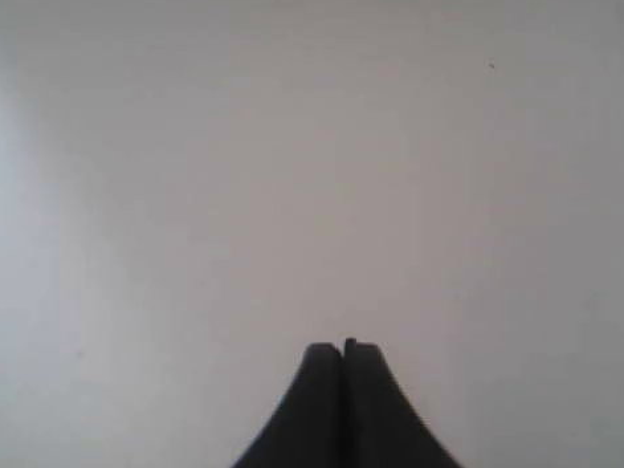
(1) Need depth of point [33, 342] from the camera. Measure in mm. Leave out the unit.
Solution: 299
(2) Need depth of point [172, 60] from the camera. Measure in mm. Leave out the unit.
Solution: 454
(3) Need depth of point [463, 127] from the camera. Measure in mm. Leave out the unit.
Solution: 361
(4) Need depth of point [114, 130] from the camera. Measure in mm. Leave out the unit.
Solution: 408
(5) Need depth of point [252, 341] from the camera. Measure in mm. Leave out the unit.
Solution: 280
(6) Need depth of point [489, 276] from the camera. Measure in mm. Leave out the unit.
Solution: 285
